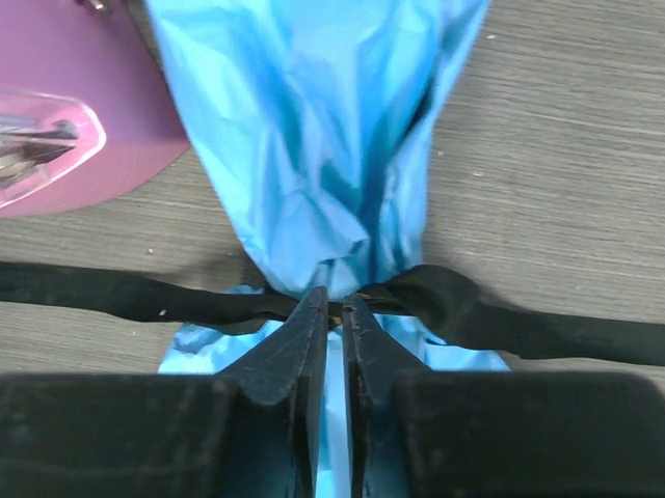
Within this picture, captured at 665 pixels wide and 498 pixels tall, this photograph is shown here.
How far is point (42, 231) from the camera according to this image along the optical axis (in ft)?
0.823

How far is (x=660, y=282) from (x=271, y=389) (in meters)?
0.248

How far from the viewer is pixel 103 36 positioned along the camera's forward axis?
0.613ft

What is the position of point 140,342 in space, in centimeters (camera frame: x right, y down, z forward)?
(-11.3, 5.5, 26.6)

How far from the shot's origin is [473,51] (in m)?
0.210

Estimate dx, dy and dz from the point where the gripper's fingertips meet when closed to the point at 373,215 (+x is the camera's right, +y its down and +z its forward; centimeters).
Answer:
(1.4, -2.9, 0.8)

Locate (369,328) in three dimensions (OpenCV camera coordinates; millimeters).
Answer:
(9, 19, 108)

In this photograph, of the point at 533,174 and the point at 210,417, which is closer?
the point at 210,417

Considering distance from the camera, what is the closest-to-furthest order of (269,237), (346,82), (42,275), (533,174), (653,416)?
1. (653,416)
2. (346,82)
3. (269,237)
4. (533,174)
5. (42,275)

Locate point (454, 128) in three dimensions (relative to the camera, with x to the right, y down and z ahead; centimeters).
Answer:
(6.0, -6.0, 22.1)

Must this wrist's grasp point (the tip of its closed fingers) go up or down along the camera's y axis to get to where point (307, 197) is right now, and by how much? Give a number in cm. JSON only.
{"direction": "up", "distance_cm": 3.5}

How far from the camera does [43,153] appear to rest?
6.64 inches

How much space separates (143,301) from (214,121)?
137 millimetres

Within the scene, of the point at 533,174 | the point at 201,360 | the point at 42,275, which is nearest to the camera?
the point at 201,360

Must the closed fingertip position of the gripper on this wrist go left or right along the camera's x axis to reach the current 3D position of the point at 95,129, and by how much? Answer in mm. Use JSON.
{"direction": "left", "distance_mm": 88}

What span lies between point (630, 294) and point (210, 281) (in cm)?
23.0

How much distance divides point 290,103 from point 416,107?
42 mm

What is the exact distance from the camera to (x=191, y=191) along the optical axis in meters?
0.239

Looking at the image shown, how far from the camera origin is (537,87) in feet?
0.698

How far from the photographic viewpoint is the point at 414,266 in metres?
0.169

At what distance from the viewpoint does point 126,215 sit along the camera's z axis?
245mm

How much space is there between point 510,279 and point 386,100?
0.453 ft

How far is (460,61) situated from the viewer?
14.4 cm

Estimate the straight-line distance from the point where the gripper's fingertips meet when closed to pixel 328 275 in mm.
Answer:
13

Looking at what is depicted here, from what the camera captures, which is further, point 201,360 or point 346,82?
point 201,360

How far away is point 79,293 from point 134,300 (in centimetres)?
3.3

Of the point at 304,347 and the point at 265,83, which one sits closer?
the point at 304,347
